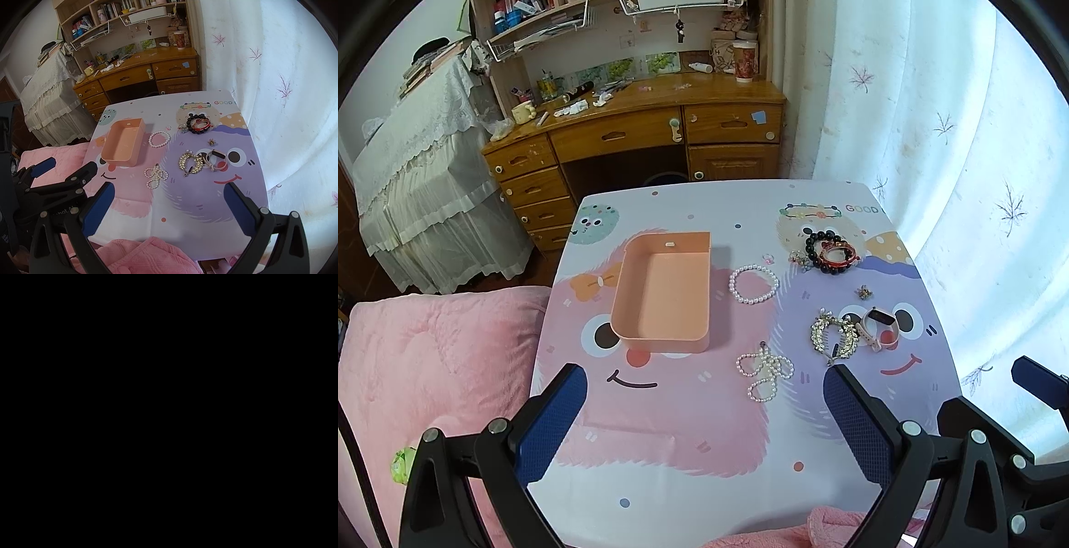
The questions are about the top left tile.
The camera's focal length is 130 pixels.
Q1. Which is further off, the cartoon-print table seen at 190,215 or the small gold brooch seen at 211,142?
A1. The small gold brooch.

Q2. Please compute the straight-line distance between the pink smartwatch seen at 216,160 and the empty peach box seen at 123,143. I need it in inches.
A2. 13.2 inches.

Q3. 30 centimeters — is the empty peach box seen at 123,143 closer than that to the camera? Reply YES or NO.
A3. NO.

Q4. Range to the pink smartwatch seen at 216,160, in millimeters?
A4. 369 millimeters.

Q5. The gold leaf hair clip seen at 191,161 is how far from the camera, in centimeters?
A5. 38.3 centimeters.

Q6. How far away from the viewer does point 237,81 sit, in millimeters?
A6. 399 millimeters.

